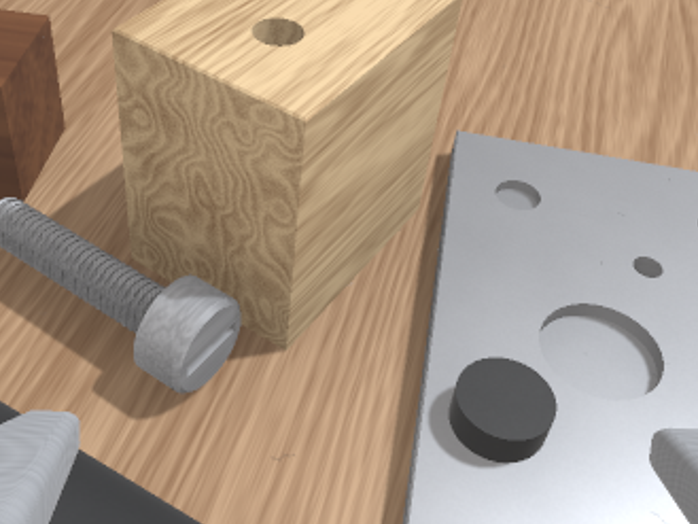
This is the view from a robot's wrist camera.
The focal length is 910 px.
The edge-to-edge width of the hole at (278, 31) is 11 millimetres.
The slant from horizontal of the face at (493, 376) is 0°.
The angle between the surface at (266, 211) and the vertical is 0°.
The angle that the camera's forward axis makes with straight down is 45°.
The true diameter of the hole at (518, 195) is 12 millimetres.
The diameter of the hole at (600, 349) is 27 millimetres.
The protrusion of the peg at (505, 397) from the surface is 8 millimetres.
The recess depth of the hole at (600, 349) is 4 millimetres.
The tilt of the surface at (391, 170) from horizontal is 90°.
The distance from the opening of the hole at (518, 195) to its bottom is 3 millimetres.
